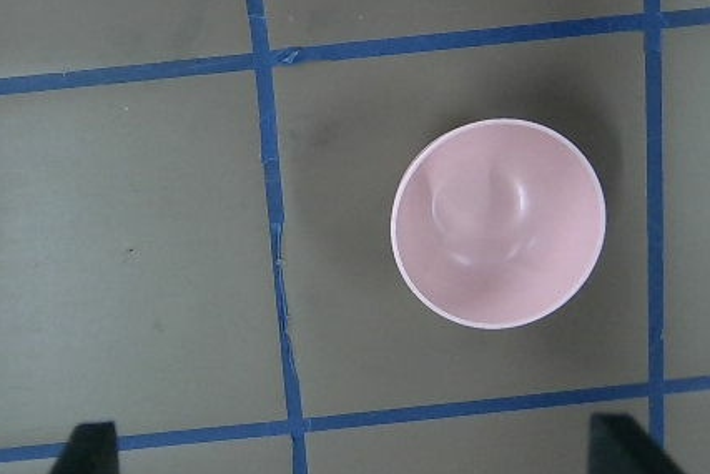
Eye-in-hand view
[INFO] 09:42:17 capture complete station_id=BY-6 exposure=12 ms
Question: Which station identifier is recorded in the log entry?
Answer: The recorded station identifier is BY-6.

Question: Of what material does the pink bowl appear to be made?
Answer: The pink bowl appears to be made of smooth plastic.

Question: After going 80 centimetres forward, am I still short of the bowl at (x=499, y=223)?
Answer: No

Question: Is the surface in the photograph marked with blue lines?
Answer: Yes, it is.

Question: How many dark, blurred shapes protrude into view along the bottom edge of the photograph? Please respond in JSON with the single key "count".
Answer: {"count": 2}

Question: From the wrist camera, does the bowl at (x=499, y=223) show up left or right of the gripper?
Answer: Right

